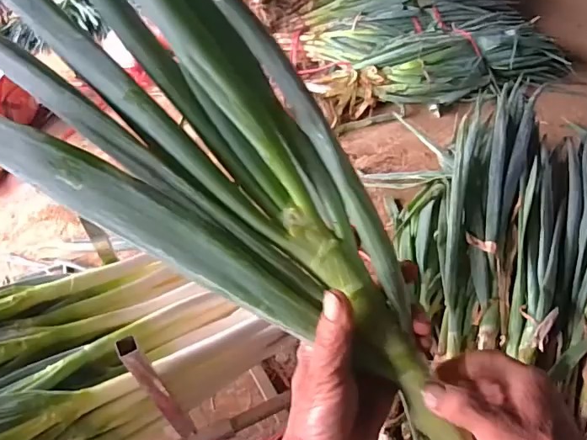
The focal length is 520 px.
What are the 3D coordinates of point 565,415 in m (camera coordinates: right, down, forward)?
(0.175, 0.122, 0.281)

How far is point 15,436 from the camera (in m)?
0.530

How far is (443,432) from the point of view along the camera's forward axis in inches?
13.99

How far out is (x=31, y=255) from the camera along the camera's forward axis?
51.08 inches

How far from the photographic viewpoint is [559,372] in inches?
30.11

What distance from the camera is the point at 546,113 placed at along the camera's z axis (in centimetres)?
153.5

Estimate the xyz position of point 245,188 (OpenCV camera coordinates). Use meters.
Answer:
(-0.031, -0.020, 0.330)

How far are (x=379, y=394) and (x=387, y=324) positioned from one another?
0.179ft

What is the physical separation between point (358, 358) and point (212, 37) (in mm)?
234

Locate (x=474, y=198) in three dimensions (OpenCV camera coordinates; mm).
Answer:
(358, -49, 991)

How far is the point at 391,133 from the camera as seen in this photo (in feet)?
4.772

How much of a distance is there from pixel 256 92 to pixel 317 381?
0.193 meters

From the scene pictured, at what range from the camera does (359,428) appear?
0.337 m

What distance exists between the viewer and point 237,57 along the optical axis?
330 mm

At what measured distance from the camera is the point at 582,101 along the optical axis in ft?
5.225
